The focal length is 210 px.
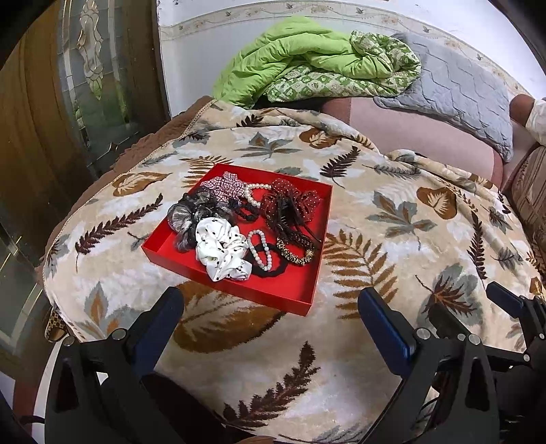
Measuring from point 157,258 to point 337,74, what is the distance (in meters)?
0.71

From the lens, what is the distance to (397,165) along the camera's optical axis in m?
0.53

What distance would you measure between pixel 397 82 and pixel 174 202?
722 millimetres

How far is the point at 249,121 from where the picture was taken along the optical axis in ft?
1.91

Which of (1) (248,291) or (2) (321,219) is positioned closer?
(1) (248,291)

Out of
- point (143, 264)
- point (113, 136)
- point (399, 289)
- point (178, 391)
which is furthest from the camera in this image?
point (113, 136)

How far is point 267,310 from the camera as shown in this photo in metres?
0.23

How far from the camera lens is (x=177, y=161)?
48.6 cm

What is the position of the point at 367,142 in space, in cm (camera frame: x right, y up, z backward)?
(30.5, 27.1, -57.7)

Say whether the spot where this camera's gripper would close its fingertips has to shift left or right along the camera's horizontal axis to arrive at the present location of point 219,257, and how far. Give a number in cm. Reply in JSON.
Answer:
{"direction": "left", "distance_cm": 5.4}

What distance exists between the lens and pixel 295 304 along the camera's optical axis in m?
0.21

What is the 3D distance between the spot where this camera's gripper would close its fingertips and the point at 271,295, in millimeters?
96

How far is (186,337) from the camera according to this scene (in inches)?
8.01

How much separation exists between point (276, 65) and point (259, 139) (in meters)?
0.31

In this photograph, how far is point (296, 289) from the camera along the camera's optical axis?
0.26 metres

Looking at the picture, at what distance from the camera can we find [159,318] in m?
0.08

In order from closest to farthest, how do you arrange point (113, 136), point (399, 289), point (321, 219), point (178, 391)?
point (178, 391) < point (399, 289) < point (321, 219) < point (113, 136)

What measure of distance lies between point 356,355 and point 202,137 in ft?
2.12

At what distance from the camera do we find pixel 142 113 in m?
0.83

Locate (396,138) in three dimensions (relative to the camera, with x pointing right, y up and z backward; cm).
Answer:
(40.6, 29.0, -55.2)

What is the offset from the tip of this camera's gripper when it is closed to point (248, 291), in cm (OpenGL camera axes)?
(-2.5, -3.7, -9.7)

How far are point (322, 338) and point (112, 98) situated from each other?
1.14m

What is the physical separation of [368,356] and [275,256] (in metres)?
0.18

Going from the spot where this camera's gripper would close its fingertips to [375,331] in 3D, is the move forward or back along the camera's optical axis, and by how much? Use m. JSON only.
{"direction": "back", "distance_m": 0.044}

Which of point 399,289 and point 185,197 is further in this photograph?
point 185,197

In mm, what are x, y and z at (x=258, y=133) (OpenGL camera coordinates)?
(-38, 281, -581)

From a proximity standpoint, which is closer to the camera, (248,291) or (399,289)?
(248,291)
